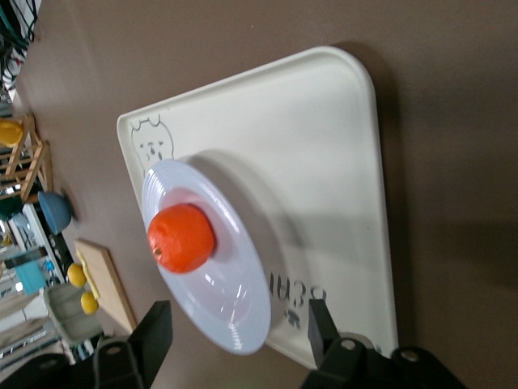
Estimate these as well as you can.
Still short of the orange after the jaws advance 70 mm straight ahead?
yes
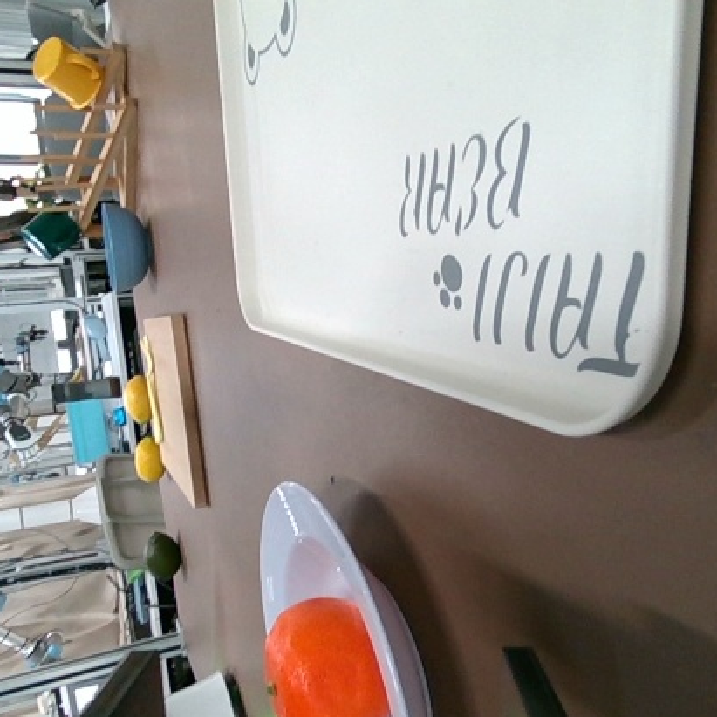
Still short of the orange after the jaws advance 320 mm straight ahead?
no
